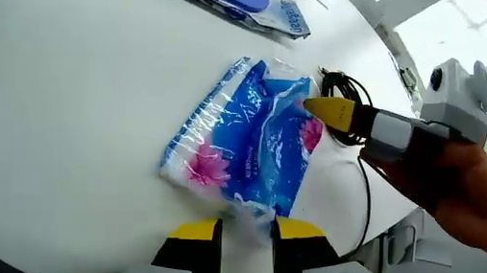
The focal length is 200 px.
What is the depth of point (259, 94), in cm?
16.6
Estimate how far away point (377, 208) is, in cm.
25.7
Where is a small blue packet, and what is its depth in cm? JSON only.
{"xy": [239, 151], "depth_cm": 13.9}
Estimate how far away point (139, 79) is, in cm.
12.1
